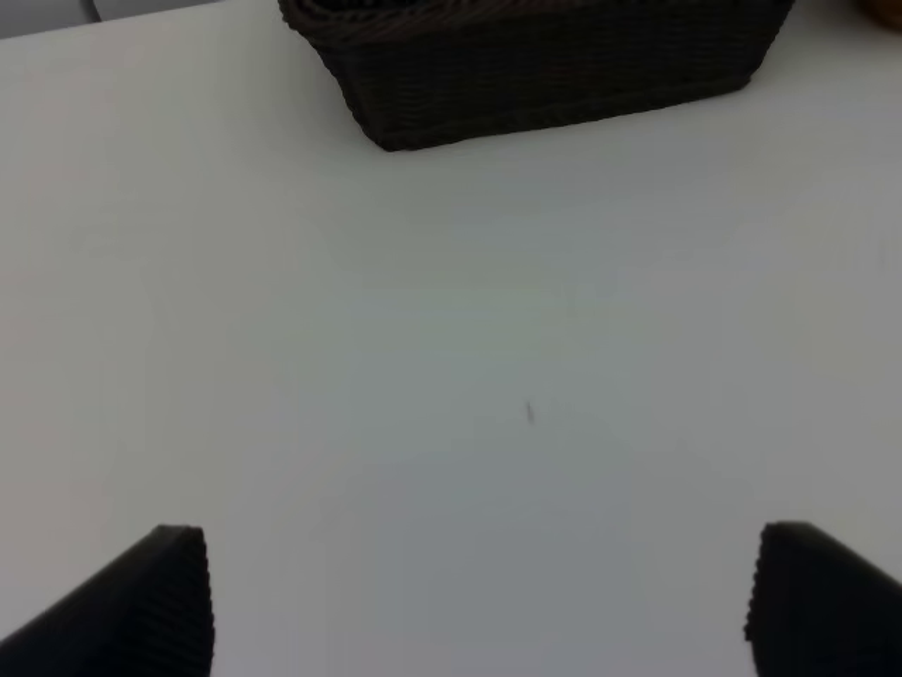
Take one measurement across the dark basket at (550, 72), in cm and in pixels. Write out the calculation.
Physical size ≈ 24.8 cm
Opposite edges: (331, 75), (751, 75)
Size in the image = 751 - 331 = 420 px
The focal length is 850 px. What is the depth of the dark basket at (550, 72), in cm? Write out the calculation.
Depth = focal length * physical size / size in the image = 850 * 24.8 / 420 = 50.2 cm
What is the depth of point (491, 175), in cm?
49.5
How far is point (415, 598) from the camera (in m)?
0.353
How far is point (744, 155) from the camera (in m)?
0.496
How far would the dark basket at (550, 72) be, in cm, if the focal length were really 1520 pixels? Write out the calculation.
Depth = focal length * physical size / size in the image = 1520 * 24.8 / 420 = 89.8 cm
